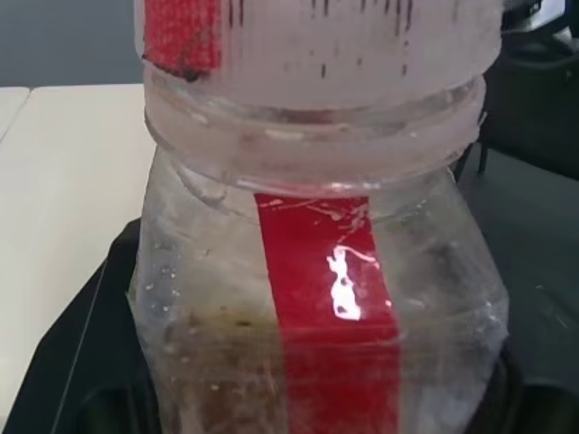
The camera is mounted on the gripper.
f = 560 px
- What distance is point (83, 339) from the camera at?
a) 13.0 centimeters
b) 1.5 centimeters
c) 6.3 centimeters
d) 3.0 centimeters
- c
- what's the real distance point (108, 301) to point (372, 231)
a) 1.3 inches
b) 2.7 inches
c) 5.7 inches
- a
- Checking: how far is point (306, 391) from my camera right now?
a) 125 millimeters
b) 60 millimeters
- b
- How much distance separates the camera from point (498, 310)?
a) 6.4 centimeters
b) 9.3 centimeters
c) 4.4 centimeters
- a
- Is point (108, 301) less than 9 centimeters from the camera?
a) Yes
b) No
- a
